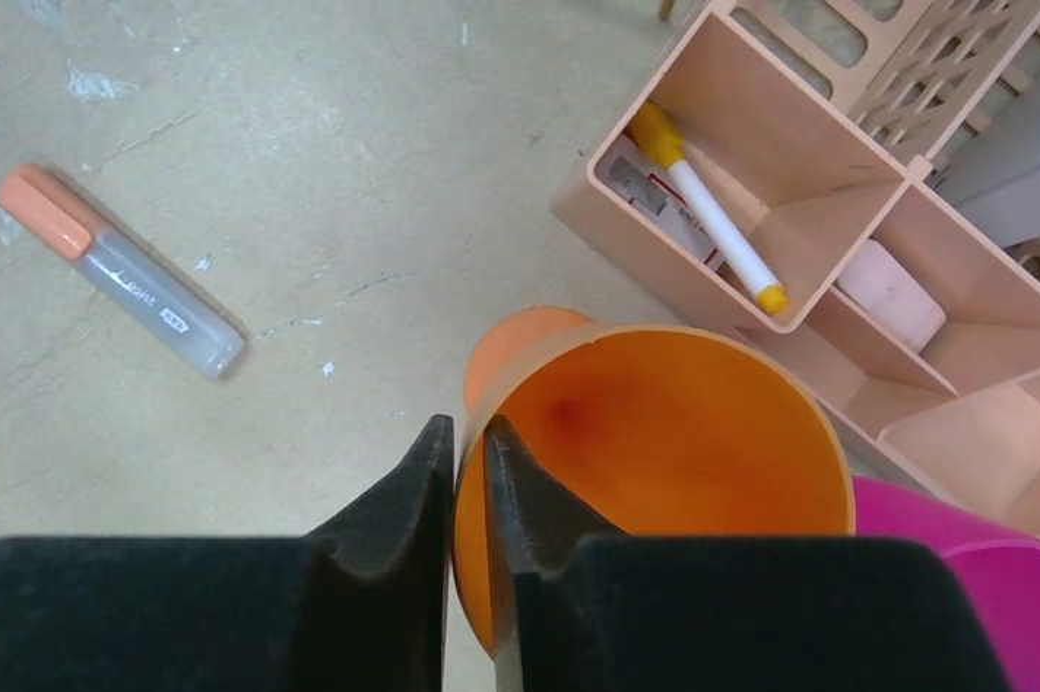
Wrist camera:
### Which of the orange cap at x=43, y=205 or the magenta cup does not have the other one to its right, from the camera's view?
The magenta cup.

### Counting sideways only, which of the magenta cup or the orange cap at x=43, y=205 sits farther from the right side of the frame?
The orange cap.

